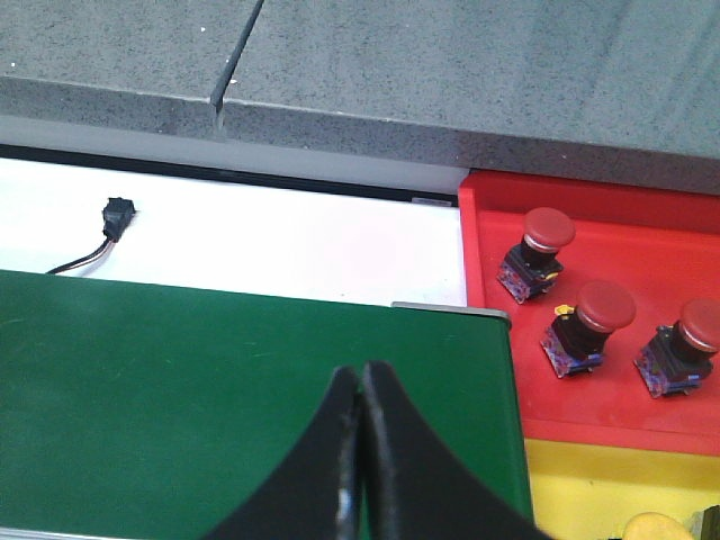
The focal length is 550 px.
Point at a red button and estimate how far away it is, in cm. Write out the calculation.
Position in the image: (605, 306)
Edges: (604, 332), (608, 281)
Span in pixels = √((608 - 604)² + (332 - 281)²) = 51 px
Actual span ≈ 3.6 cm
Distance from the camera = focal length · actual span / span in pixels = 550 · 3.6 / 51 = 38.8 cm
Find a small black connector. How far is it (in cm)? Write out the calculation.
Position in the image: (118, 213)
Edges: (106, 235), (125, 200)
Span in pixels = √((125 - 106)² + (235 - 200)²) = 40 px
Actual span ≈ 3.6 cm
Distance from the camera = focal length · actual span / span in pixels = 550 · 3.6 / 40 = 49.5 cm
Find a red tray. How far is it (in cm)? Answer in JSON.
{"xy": [650, 241], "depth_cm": 51.2}
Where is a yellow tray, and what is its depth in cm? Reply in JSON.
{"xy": [588, 488], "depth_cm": 35.8}
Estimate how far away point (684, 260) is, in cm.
49.9
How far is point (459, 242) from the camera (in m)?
0.500
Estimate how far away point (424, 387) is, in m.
0.324
